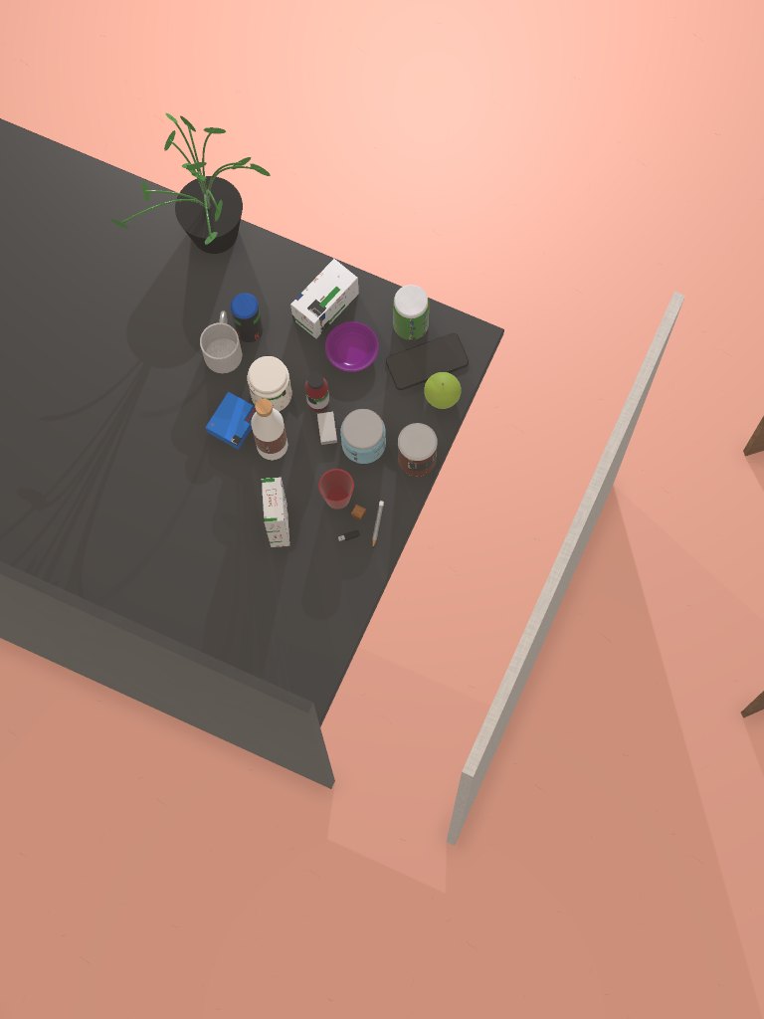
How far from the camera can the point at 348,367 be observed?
3.598 metres

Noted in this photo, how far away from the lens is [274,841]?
13.243ft

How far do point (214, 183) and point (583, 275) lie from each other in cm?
113.5

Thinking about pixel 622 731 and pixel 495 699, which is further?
pixel 622 731

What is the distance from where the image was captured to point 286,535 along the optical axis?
344.2cm

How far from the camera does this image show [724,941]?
3968 mm

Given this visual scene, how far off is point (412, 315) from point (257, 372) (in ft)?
1.027

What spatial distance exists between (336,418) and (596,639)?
93.0 cm

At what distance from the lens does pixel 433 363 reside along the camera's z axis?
11.817 feet

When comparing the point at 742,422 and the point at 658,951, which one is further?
the point at 742,422

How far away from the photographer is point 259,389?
11.408 feet

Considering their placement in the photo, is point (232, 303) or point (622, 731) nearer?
point (232, 303)

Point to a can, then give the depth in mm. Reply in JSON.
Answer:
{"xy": [417, 449], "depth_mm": 3448}

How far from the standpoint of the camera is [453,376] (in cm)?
354.6

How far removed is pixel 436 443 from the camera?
3.453 m

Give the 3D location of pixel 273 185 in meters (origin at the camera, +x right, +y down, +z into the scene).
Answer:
(-0.263, -0.781, 4.460)

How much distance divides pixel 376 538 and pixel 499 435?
2.799 feet

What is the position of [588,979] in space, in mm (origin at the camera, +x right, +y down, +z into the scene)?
(441, 1004, 3950)
